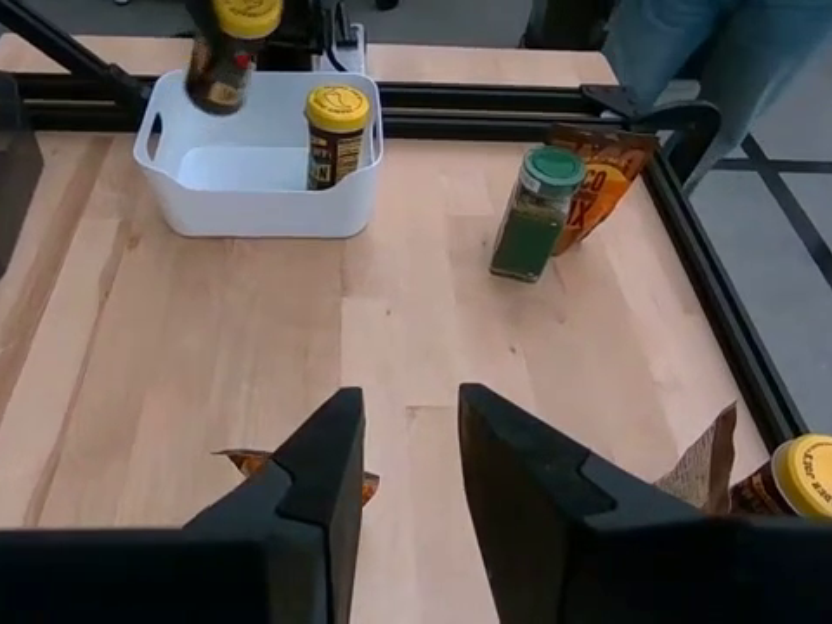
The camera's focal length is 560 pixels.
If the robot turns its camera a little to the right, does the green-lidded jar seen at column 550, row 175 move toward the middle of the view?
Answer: yes
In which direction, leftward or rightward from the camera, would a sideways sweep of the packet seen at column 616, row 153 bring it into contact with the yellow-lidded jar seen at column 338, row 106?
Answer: leftward
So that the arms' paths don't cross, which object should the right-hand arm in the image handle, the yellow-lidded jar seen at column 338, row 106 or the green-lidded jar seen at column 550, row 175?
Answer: the green-lidded jar
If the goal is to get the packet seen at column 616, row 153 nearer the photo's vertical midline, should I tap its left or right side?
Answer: right
